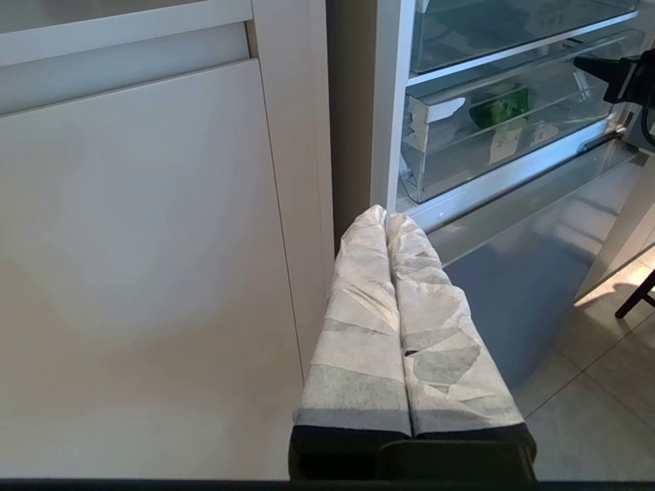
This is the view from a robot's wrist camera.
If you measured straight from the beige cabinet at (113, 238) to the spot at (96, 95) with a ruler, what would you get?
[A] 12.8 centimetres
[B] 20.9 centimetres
A
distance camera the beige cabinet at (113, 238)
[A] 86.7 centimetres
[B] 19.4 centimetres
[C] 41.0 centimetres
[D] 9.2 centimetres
C
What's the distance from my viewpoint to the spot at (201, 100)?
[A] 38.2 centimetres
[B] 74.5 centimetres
A
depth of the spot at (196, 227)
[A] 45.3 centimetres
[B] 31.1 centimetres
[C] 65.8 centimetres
A
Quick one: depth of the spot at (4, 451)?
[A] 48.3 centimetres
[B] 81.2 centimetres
A
